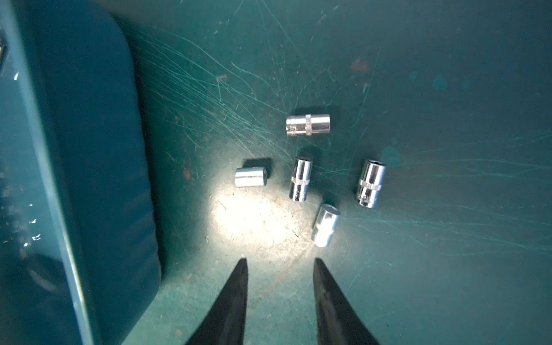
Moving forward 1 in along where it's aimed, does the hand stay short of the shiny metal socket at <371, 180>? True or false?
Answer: true
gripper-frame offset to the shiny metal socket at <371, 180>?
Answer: right by 2.3 in, up by 1.1 in and forward by 1.5 in
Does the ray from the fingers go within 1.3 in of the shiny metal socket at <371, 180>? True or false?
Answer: false
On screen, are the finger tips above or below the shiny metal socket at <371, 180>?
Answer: below
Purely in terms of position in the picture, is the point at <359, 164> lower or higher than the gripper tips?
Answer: higher
